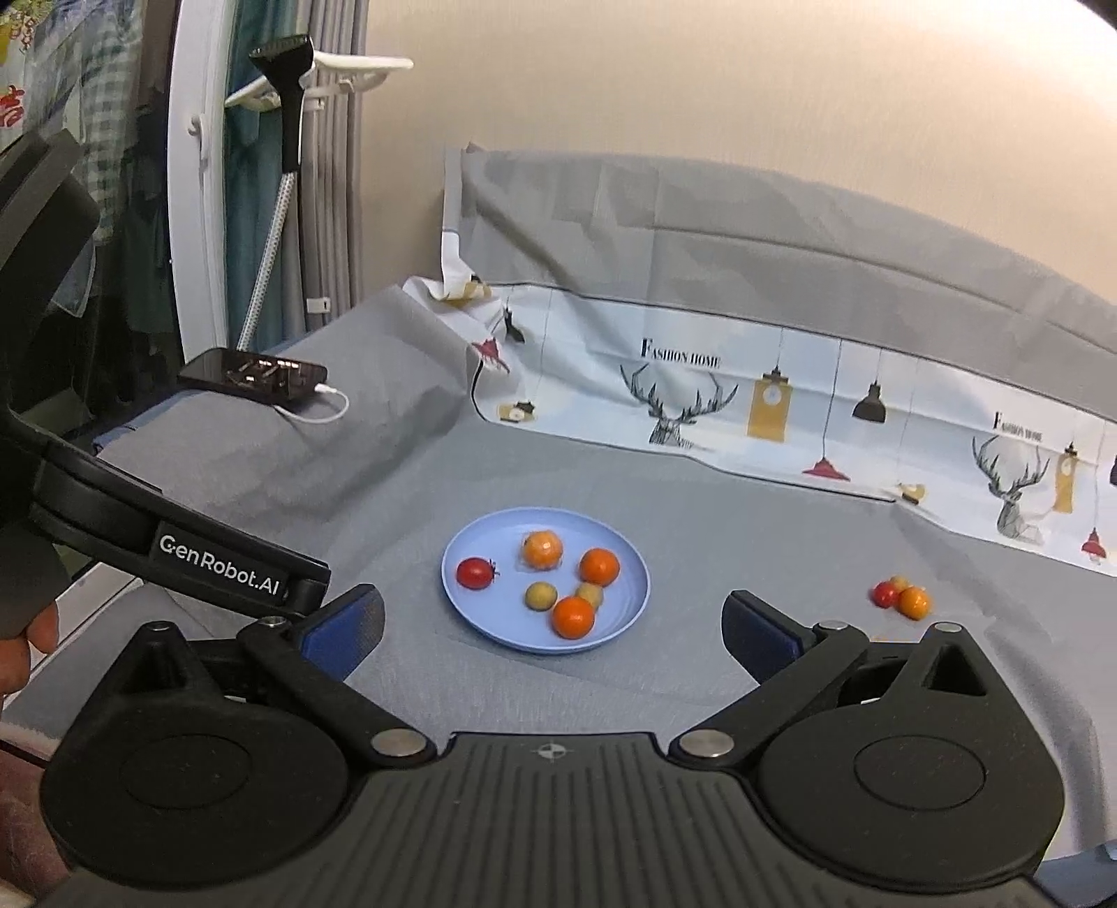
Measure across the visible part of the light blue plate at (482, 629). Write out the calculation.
Physical span ≈ 19.6 cm
Opposite edges: (442, 581), (651, 581)
Span in the image = 651 - 442 = 209 px
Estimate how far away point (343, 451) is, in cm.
50.6
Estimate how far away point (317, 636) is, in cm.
9.2
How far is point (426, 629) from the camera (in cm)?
43.2
